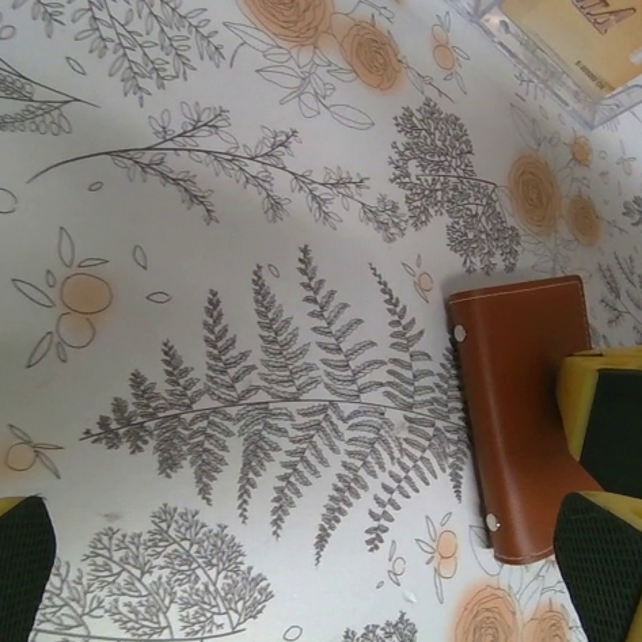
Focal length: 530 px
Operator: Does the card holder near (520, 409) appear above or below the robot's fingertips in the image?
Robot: Above
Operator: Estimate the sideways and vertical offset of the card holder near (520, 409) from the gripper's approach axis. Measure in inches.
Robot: Right: 3.3 inches and down: 1.7 inches
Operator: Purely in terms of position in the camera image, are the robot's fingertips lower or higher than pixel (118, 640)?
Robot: Higher
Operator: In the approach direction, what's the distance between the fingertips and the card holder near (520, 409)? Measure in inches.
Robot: 3.8 inches
